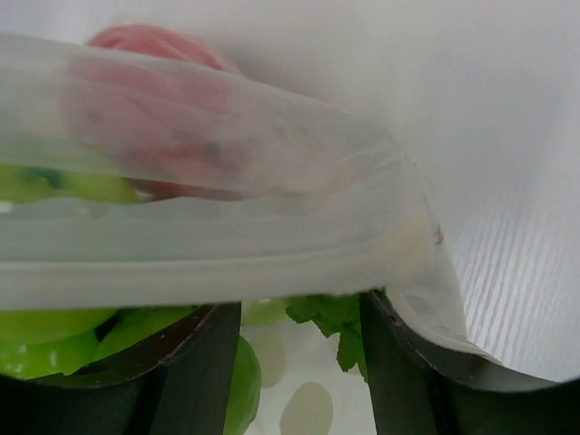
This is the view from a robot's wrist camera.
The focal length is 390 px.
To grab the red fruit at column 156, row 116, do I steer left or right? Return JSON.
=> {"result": "left"}
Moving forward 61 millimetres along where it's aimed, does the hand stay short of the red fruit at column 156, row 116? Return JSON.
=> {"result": true}
